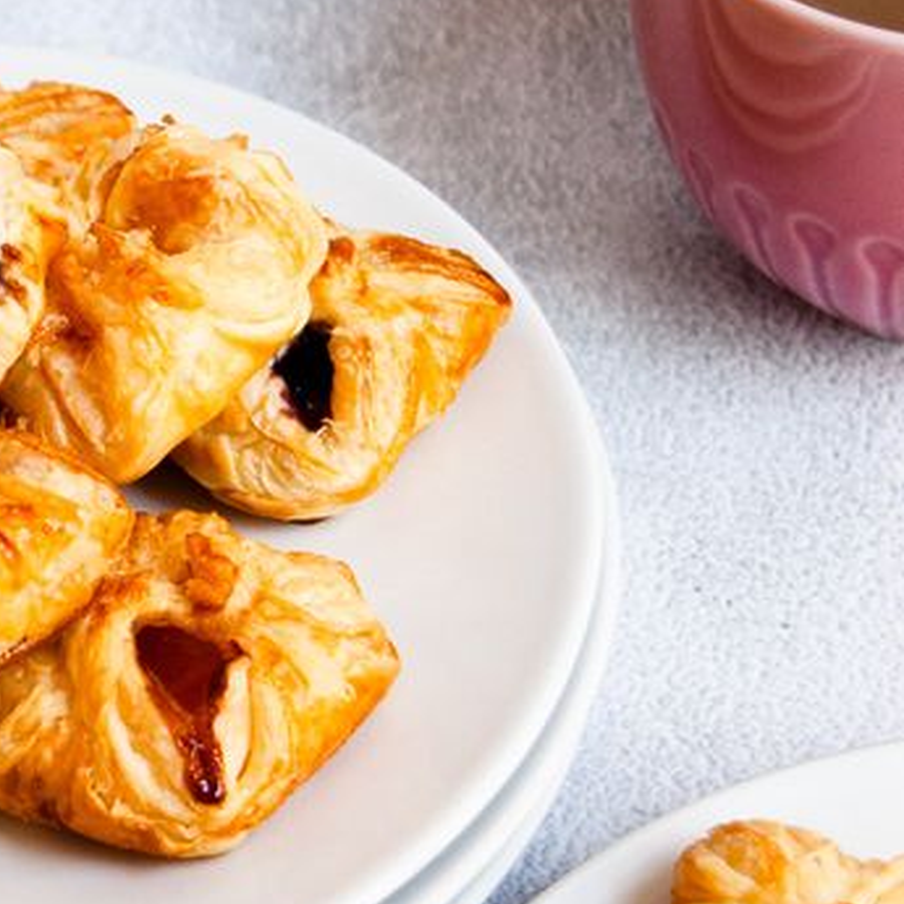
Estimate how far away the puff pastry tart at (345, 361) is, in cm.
80.4
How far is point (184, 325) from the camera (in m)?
0.779
